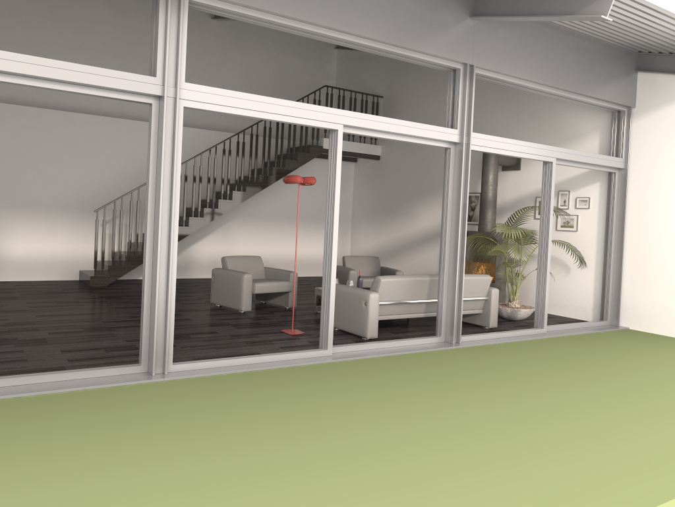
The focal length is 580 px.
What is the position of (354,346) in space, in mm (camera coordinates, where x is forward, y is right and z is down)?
(5816, 167, 1147)

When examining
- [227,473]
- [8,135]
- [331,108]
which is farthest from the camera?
[8,135]

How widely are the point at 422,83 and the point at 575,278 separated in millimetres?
5141

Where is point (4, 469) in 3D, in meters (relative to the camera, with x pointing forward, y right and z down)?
(2.90, -1.65, 1.18)

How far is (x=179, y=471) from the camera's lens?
2971 mm

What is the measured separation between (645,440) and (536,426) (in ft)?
2.19

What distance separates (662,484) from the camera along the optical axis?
10.1 ft

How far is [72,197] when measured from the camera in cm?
1047

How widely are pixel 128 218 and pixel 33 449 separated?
27.3 feet

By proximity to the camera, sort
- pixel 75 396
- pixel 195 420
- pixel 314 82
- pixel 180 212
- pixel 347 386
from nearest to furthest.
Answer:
pixel 195 420
pixel 75 396
pixel 347 386
pixel 180 212
pixel 314 82

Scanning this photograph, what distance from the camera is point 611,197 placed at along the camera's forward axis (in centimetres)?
823

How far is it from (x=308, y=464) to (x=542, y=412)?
1.96 m

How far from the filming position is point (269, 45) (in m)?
13.6

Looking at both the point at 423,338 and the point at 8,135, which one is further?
the point at 8,135

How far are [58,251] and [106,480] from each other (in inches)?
335

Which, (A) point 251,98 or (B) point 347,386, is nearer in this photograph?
(B) point 347,386

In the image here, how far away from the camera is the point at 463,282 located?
6.43 m

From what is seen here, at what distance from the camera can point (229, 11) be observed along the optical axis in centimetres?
491

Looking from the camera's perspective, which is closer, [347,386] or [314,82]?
[347,386]

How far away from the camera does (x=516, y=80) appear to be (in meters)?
6.84

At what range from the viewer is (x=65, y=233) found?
1043 cm

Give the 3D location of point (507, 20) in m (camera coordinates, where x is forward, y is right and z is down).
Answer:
(6.06, 1.76, -2.18)

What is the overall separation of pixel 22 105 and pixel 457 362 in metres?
9.46
